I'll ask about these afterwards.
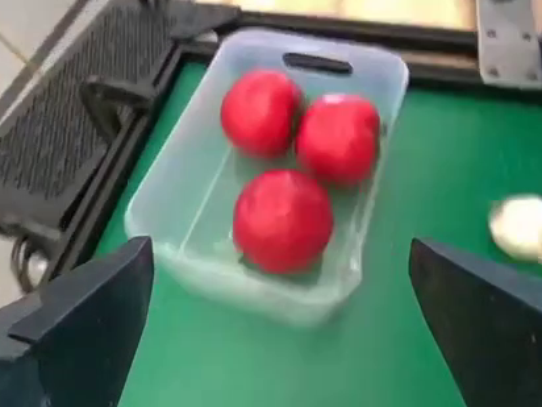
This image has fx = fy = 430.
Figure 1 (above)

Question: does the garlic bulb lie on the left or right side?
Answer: Right.

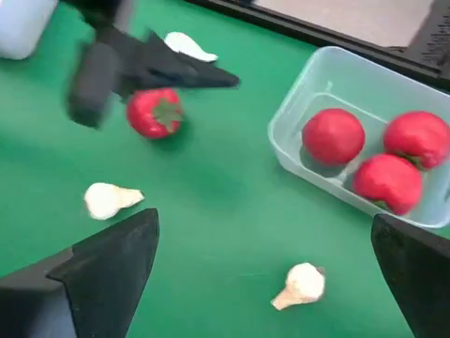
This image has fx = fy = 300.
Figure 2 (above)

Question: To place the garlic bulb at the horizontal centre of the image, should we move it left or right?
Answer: Left.

